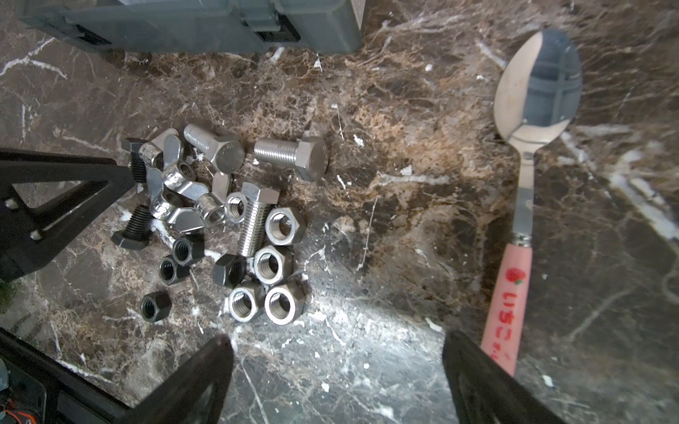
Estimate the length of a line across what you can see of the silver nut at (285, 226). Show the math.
Physical size ≈ 2.8 cm
Endpoints: (265, 226), (306, 226)
Apparent size = 306 − 265 = 41 px
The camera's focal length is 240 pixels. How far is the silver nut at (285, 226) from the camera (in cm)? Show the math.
Depth = focal length × physical size ÷ apparent size = 240 × 2.8 ÷ 41 = 16.4 cm
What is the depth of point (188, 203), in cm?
20.1
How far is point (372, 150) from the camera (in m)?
0.152
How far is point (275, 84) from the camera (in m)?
0.176
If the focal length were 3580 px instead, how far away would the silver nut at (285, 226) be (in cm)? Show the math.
Depth = focal length × physical size ÷ apparent size = 3580 × 2.8 ÷ 41 = 244.5 cm
